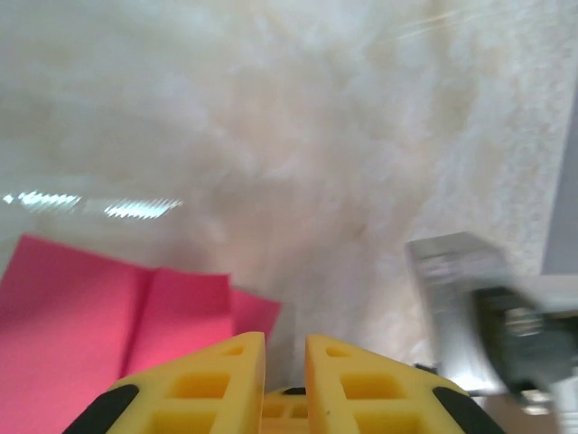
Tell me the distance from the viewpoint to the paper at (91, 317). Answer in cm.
The estimated depth of the paper at (91, 317) from the camera is 10.5 cm.
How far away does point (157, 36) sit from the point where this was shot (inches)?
Point (157, 36) appears at a camera distance of 4.1 in.
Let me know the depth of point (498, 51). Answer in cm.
Point (498, 51) is at a depth of 26.2 cm.
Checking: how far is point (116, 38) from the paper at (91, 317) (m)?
The straight-line distance between point (116, 38) and the paper at (91, 317) is 0.080 m.
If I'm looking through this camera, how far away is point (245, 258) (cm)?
The range from the camera to point (245, 258) is 13.8 cm.
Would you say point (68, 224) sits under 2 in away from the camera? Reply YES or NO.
NO
